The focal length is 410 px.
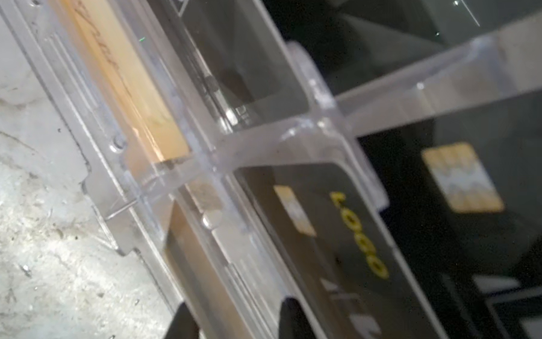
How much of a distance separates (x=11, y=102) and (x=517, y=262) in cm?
16.8

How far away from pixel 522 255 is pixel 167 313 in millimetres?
137

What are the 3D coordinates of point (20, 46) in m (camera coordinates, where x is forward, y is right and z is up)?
(0.147, -0.099, 0.045)

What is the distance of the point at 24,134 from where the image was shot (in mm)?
155

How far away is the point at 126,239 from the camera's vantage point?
0.164 meters

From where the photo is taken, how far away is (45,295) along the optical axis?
6.67 inches

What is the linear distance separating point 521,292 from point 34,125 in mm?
161

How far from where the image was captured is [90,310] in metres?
0.171

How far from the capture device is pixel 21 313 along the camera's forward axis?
0.562 feet

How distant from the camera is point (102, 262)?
166 millimetres

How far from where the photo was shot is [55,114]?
0.153 metres

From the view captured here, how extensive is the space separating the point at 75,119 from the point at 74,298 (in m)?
0.068

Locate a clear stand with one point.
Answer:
(325, 101)

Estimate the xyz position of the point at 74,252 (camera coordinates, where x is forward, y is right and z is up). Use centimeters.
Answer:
(16.6, -8.0, -3.0)

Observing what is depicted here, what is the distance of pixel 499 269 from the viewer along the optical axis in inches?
2.83
